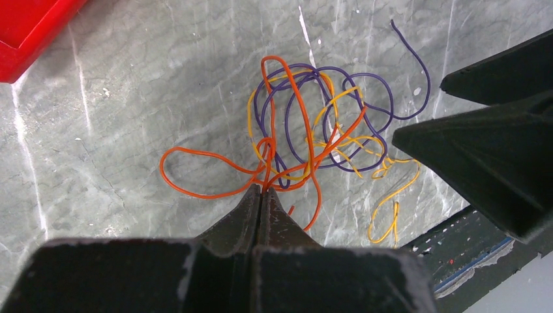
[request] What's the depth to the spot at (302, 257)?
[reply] ~3 cm
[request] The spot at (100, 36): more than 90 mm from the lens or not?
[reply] yes
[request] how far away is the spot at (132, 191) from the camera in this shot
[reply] ~17 cm
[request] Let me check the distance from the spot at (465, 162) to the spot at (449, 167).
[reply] ~1 cm
